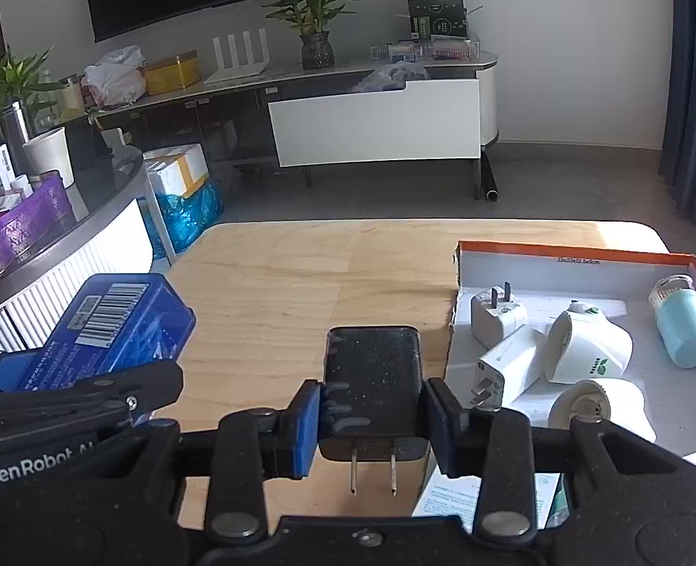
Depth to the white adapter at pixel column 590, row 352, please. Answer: The camera is separated from the white adapter at pixel column 590, row 352 by 269 millimetres.
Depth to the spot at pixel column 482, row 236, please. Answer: Seen from the camera, the spot at pixel column 482, row 236 lies at a depth of 482 millimetres.
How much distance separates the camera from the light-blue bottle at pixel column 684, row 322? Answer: The light-blue bottle at pixel column 684, row 322 sits 275 millimetres from the camera.
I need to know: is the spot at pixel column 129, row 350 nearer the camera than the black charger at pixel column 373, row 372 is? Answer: no
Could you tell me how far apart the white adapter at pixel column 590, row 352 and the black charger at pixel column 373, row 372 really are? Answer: The actual distance between the white adapter at pixel column 590, row 352 and the black charger at pixel column 373, row 372 is close to 208 millimetres.
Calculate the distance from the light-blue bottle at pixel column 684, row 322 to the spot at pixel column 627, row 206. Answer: A straight line from the light-blue bottle at pixel column 684, row 322 to the spot at pixel column 627, row 206 would be 1168 millimetres long.
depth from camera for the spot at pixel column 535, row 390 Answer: The spot at pixel column 535, row 390 lies at roughly 298 millimetres from the camera.
